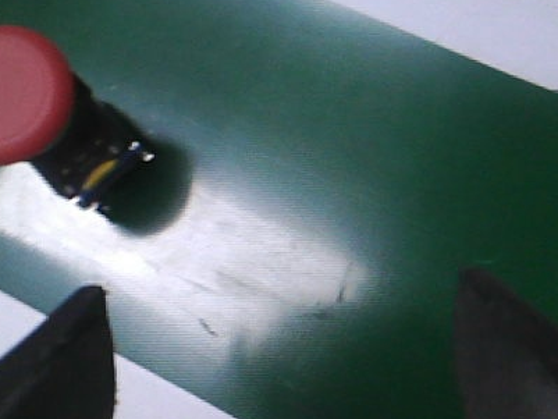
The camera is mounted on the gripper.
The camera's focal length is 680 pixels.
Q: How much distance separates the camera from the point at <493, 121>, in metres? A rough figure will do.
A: approximately 0.24 m
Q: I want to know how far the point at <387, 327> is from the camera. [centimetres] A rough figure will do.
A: approximately 23 cm
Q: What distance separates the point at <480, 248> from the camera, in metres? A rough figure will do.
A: approximately 0.23 m
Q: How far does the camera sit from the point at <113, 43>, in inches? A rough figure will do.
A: approximately 10 in
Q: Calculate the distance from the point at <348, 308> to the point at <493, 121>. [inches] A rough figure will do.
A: approximately 3 in
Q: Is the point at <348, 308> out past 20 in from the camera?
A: no
